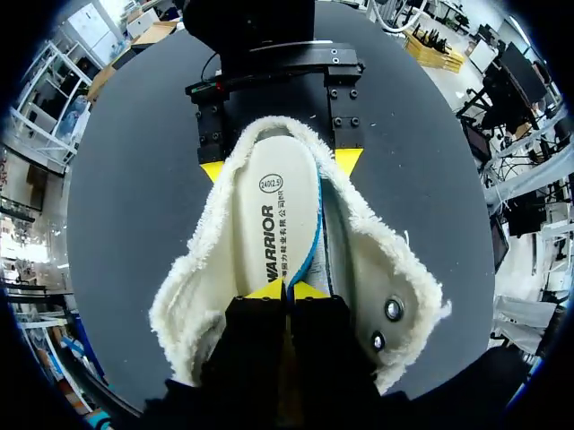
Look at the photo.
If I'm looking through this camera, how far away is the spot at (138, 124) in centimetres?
18.2
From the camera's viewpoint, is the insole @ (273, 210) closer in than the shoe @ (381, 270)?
no
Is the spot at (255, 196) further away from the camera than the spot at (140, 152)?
no
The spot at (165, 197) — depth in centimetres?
15.8
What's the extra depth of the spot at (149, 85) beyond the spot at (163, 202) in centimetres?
4.3
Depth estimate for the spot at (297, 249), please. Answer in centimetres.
10.0
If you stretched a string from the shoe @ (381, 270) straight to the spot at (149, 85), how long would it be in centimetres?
38.3
